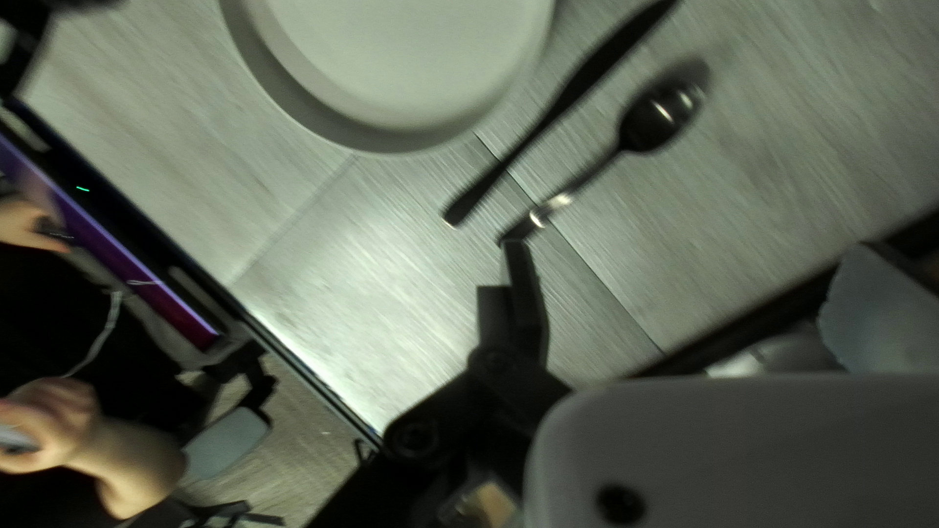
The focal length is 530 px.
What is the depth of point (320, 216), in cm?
48.4
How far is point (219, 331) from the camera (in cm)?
55.0
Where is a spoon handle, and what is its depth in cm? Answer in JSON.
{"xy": [533, 220], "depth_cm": 44.5}
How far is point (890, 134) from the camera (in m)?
0.370
